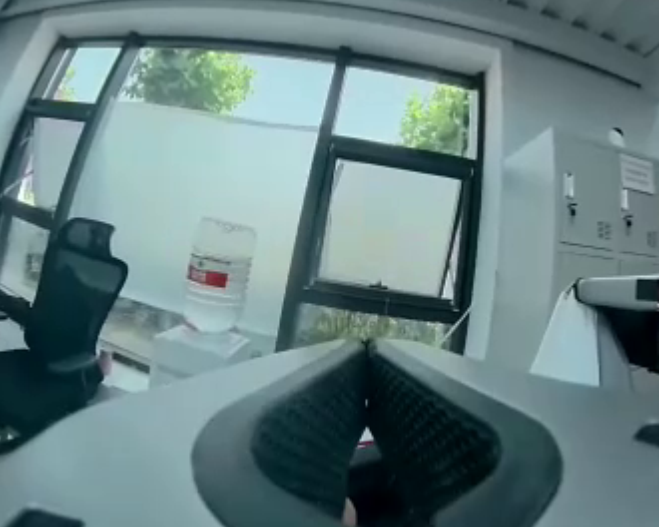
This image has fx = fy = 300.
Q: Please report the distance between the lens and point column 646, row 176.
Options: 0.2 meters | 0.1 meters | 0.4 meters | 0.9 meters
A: 0.9 meters
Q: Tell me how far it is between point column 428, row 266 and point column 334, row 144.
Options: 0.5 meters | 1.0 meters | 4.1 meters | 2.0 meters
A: 1.0 meters
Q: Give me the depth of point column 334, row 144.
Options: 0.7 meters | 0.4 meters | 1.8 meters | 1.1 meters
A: 1.8 meters
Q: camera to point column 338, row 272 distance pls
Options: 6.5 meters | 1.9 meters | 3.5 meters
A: 1.9 meters
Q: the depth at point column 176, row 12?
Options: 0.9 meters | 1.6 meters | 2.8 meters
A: 1.6 meters
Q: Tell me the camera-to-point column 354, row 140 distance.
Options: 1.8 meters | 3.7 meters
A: 1.8 meters
